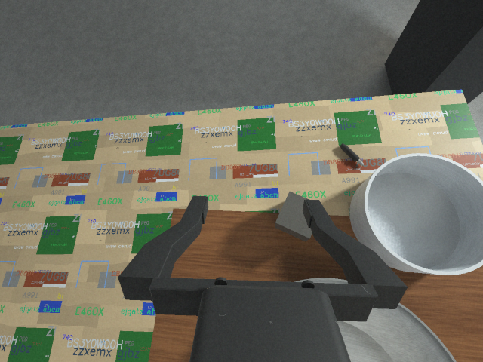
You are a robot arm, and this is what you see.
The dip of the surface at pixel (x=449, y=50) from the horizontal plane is 90 degrees.
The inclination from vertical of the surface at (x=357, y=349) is 90 degrees.
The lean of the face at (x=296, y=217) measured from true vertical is 90 degrees.
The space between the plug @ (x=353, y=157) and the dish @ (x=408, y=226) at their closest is 21 mm.
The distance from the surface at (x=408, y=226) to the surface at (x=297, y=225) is 158 mm.
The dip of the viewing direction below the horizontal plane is 70 degrees.
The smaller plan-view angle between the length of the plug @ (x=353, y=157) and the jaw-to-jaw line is 52 degrees.
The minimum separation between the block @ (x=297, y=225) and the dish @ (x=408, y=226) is 45 mm.
